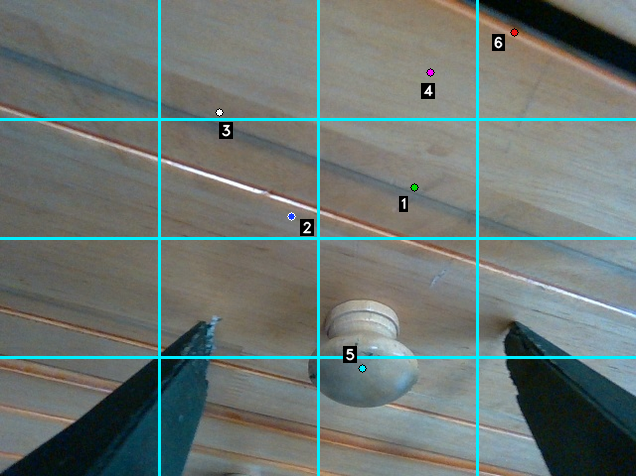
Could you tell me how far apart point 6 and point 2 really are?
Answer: About 4.9 centimeters apart.
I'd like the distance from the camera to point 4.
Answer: Roughly 6.1 centimeters.
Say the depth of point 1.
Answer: I'd estimate 7.5 centimeters.
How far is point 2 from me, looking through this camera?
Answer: About 8.2 centimeters.
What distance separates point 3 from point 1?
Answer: That's roughly 3.8 centimeters.
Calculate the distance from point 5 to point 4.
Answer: I'd say 6.0 centimeters.
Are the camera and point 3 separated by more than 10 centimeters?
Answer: No
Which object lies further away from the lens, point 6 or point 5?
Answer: point 5
